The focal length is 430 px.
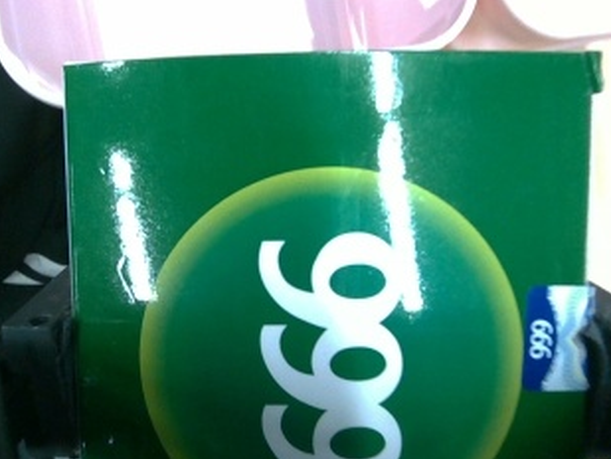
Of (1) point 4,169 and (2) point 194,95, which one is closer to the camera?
(2) point 194,95

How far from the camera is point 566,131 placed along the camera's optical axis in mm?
68

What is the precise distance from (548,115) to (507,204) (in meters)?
0.014

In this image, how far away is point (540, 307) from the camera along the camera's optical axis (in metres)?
0.071

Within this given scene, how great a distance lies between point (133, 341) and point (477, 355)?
0.054m

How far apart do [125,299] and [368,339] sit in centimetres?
3.8

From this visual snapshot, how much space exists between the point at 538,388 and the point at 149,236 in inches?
2.62

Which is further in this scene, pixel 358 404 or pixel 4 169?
pixel 4 169

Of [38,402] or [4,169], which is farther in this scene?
[4,169]

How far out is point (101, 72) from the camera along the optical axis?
0.203ft

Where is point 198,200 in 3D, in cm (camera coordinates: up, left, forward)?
(0.4, 1.6, 6.4)

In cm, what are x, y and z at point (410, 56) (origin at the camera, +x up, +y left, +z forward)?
(2.5, -1.5, 6.4)

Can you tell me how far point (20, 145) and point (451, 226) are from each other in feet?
0.970

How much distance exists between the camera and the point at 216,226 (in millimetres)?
64

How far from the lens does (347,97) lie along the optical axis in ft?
0.208

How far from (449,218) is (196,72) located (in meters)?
0.044

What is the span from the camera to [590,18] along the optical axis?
0.177 m

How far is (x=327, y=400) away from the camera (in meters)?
0.068

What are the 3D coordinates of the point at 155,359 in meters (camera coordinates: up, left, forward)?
(-0.020, 0.024, 0.066)

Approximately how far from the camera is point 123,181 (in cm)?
6.3

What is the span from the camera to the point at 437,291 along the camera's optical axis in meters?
0.068
